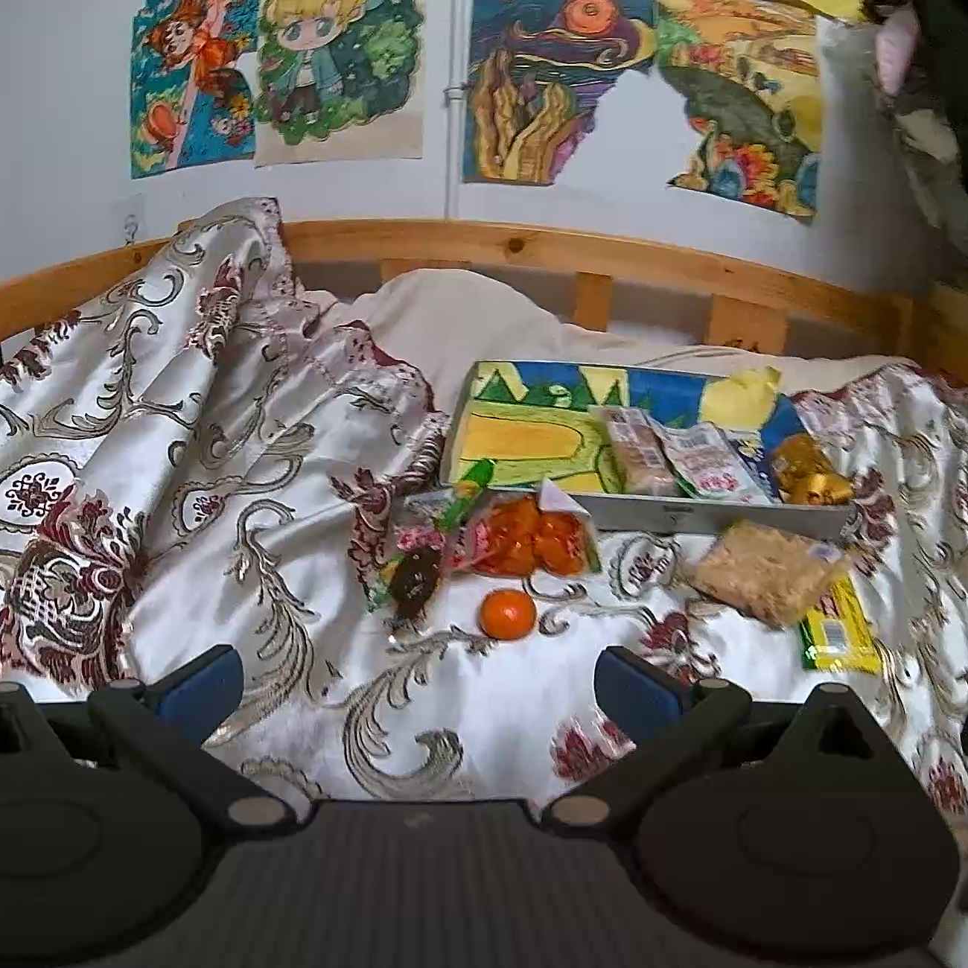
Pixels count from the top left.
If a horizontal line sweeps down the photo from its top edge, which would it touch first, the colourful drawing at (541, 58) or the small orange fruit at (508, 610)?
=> the colourful drawing
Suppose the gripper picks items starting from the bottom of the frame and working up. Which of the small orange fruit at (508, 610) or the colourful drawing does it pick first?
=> the small orange fruit
